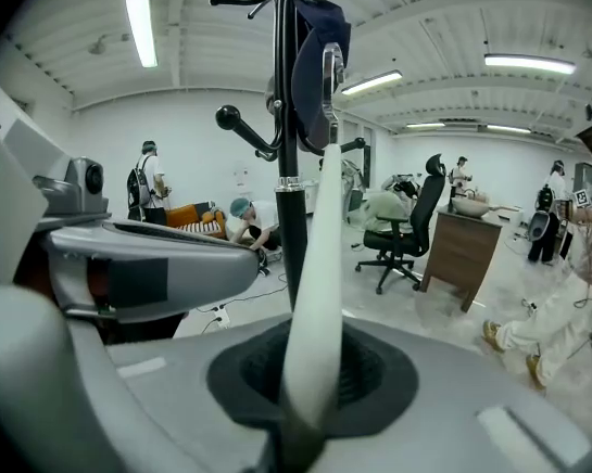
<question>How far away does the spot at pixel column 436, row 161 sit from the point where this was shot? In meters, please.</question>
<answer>0.945 m</answer>
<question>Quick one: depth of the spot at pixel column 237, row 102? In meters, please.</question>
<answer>2.653 m</answer>
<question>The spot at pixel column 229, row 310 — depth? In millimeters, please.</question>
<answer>1336 mm</answer>
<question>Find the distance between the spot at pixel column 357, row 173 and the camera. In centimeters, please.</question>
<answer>283.0 cm</answer>
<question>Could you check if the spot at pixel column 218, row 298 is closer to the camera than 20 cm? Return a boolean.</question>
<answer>True</answer>
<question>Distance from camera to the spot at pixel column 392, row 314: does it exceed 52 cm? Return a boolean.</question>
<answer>True</answer>
